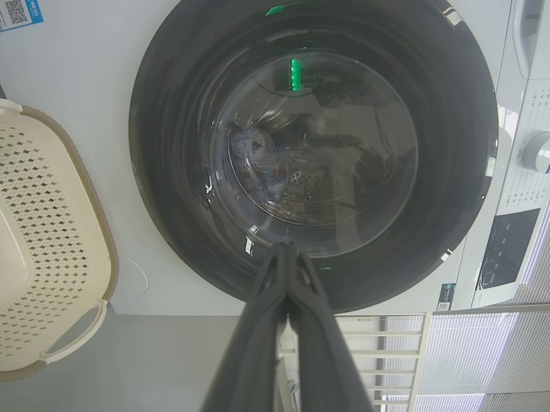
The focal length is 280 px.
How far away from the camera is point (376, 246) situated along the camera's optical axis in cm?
39.9

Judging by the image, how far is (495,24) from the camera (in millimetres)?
265

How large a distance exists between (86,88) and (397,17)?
396mm

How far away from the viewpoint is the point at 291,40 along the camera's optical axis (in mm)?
318

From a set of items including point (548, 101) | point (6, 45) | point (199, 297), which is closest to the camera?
point (548, 101)

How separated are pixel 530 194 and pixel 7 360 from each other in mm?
677

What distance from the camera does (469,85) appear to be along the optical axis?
0.891 ft

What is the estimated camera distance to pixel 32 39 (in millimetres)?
361

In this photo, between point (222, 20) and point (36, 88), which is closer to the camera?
point (222, 20)

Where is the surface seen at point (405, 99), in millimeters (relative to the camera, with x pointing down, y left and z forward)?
(-132, -163, 331)

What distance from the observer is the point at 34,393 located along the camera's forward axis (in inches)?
16.81

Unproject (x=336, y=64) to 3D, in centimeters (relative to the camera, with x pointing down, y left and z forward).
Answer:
(-17.5, -7.6, 33.3)

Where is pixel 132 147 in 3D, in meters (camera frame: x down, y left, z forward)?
(-0.075, 0.183, 0.368)

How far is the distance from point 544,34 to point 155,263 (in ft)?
2.04

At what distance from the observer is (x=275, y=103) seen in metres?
0.37

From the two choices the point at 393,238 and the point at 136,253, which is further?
the point at 136,253

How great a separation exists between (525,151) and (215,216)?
41.8cm

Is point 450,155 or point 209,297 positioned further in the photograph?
point 209,297

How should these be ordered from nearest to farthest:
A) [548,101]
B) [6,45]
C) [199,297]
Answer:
[548,101]
[6,45]
[199,297]

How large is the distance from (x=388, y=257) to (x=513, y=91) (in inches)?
10.12

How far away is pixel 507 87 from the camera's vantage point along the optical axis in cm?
29.0

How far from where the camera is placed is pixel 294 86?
356mm

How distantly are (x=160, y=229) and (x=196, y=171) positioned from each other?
0.10 meters
